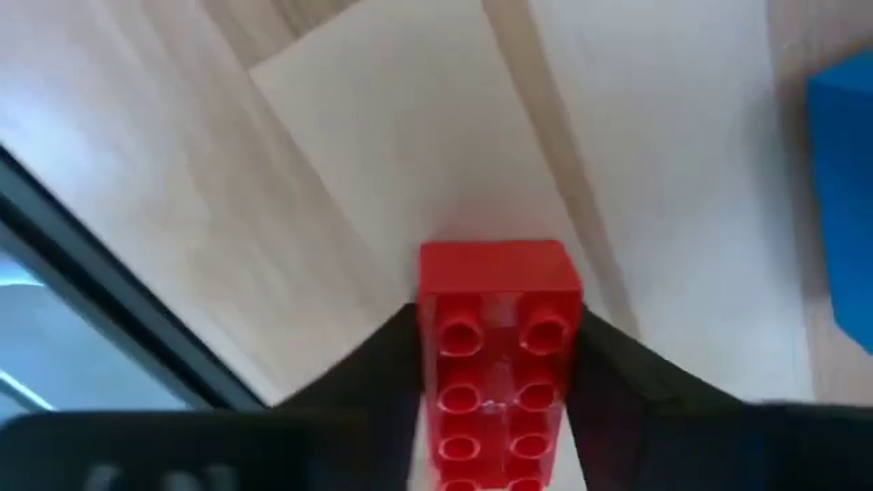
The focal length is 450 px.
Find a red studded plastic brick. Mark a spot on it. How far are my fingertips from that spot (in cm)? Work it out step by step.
Where the fingertips would meet: pixel (484, 323), depth ≈ 10.9 cm
Red studded plastic brick: pixel (498, 300), depth ≈ 8.3 cm
Forward = object depth - fingertip depth = 8.3 - 10.9 = -2.6 cm
Right of the fingertips ≈ 0.0 cm
Down from the fingertips ≈ -0.9 cm
Straight-line distance = √(forward² + right² + down²) = √((-2.6)² + 0.0² + (-0.9)²) = 2.8 cm
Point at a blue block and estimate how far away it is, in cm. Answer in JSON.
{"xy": [840, 87], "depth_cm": 7.5}
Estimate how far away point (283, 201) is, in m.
0.092
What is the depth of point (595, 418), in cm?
7.7
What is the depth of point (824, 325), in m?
0.112
